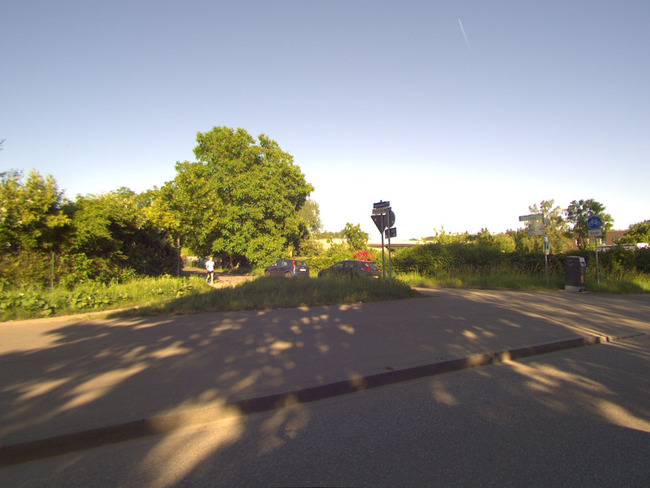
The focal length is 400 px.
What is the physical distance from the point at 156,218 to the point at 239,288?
28.1 feet

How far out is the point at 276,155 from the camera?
38870mm

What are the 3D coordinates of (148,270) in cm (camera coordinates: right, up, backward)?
(-657, -94, -1475)

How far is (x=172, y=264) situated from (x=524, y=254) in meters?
19.2

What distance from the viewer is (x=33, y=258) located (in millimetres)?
11706

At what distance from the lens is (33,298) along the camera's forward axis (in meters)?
9.49

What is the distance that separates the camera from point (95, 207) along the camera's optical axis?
12.8 metres

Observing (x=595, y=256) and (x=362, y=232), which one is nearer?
(x=595, y=256)

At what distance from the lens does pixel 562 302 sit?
11.7 metres

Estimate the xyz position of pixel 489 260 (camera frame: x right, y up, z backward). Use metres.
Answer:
(8.36, -0.82, -20.49)

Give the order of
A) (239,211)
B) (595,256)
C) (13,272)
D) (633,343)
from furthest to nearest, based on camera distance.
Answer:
(239,211)
(595,256)
(13,272)
(633,343)

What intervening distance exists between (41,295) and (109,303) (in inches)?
79.4

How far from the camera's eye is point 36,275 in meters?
11.6

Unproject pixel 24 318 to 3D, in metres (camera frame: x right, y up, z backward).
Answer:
(-5.75, -1.36, -7.52)

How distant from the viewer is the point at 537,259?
22.7 metres

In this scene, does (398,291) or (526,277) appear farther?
(526,277)

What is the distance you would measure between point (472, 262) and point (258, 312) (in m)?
18.4

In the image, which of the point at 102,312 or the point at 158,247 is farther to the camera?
the point at 158,247

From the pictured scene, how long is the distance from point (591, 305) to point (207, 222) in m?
19.5

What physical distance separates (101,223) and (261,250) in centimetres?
2161

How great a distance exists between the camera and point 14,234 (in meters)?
11.2

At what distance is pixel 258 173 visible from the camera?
1362 inches

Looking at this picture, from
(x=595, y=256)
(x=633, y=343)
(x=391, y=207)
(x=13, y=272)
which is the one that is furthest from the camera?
(x=595, y=256)
